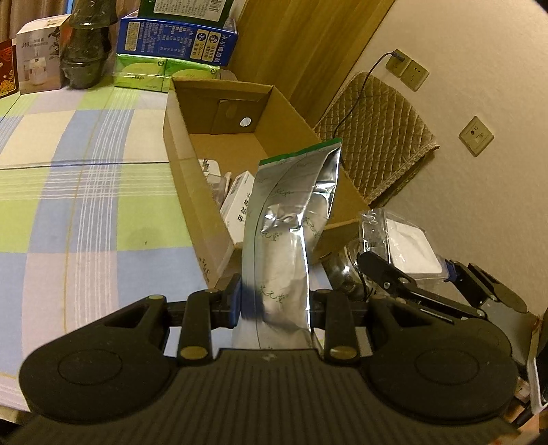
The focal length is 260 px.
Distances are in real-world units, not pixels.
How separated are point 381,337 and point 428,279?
0.135 meters

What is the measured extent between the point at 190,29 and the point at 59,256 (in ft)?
1.659

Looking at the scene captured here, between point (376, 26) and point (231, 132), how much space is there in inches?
29.70

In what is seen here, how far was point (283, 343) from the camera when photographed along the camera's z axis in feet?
0.345

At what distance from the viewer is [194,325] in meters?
0.074

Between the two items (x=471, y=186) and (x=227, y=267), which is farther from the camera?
(x=471, y=186)

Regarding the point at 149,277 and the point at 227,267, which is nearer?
the point at 227,267

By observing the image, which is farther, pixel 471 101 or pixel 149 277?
pixel 471 101

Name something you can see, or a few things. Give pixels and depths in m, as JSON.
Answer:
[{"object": "silver foil bag", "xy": [288, 236], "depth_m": 0.123}, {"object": "open cardboard box", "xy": [185, 161], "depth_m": 0.312}, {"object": "dark jar", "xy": [86, 58], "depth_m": 0.376}, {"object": "checked tablecloth", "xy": [86, 192], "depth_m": 0.327}]

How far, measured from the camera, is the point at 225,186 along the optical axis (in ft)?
1.215

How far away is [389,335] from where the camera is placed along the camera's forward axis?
0.065 metres

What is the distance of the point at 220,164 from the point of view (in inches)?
18.44

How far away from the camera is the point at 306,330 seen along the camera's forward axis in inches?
4.04

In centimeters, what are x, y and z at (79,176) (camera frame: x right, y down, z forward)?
(-31.4, -6.8, 33.6)

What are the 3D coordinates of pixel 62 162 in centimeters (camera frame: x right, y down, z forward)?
(-36.2, -9.8, 33.4)

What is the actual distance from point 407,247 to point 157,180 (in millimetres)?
376

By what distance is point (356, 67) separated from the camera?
0.851m

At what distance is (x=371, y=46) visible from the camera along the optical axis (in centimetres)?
76.3
